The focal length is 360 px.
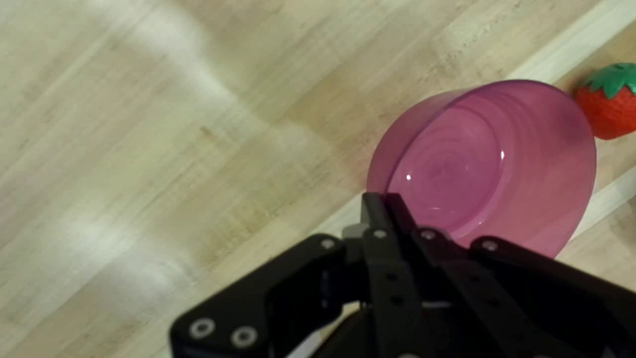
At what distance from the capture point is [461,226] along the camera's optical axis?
0.234m

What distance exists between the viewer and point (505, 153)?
0.221m

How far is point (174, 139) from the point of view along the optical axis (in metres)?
0.225

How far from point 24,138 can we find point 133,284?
0.116m

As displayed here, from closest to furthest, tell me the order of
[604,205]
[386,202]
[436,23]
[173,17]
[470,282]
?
[470,282]
[386,202]
[173,17]
[436,23]
[604,205]

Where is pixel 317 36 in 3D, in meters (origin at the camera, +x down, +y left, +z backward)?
(-0.084, 0.001, -0.215)

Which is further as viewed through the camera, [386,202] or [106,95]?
[106,95]

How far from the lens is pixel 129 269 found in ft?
0.836

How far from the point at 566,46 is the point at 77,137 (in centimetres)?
31.4

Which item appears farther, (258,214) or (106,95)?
(258,214)

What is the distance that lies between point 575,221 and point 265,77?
0.620 ft

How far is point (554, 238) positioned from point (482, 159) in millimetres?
58

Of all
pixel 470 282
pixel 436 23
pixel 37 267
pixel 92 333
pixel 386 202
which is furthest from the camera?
pixel 92 333

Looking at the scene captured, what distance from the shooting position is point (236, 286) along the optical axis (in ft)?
0.319

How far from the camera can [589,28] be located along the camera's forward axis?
0.239 metres

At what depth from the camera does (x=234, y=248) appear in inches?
10.26

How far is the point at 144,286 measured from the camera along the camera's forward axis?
0.858 feet

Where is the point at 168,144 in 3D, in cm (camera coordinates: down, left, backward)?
(-2.2, 9.3, -22.6)

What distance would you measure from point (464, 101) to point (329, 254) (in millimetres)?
145

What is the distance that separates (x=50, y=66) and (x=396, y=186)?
0.679 ft

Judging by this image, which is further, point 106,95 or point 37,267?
point 37,267

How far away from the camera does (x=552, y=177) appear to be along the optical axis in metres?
0.201

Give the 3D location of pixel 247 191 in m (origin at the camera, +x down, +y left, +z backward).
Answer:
(0.008, 0.048, -0.246)
